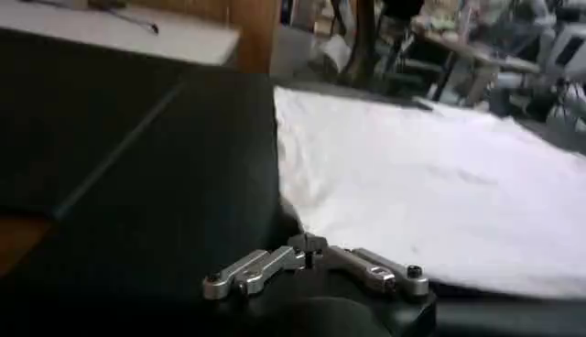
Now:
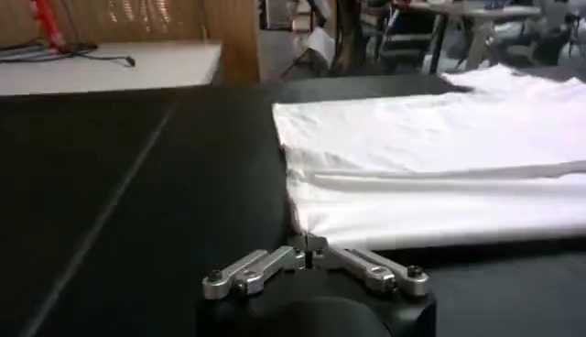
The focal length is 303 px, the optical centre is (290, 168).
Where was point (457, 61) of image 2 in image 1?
[457, 97]
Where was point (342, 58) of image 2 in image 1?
[352, 70]
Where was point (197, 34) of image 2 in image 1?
[220, 15]
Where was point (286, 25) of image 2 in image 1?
[308, 25]
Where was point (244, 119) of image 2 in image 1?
[246, 103]
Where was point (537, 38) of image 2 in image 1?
[531, 94]
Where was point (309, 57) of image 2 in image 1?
[323, 62]
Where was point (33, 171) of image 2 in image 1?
[60, 104]
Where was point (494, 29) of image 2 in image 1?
[497, 76]
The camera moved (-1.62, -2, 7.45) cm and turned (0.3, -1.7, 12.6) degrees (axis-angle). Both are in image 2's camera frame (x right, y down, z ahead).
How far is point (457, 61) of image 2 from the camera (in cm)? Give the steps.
Same point in image 1: (457, 97)
Lens distortion: small
With the camera's turn undone = (457, 97) rotated by (-0.3, 1.7, -12.6) degrees = (449, 61)
Shift in x = 449 - 457 = -8 px, too small to triangulate
Estimated depth: about 282.4 cm
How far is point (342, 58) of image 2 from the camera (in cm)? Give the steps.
Same point in image 1: (352, 70)
Lens distortion: small
With the camera's turn undone = (352, 70) rotated by (-0.3, 1.7, -12.6) degrees = (338, 59)
Shift in x = 338 - 342 = -4 px, too small to triangulate
Estimated depth: about 175.1 cm
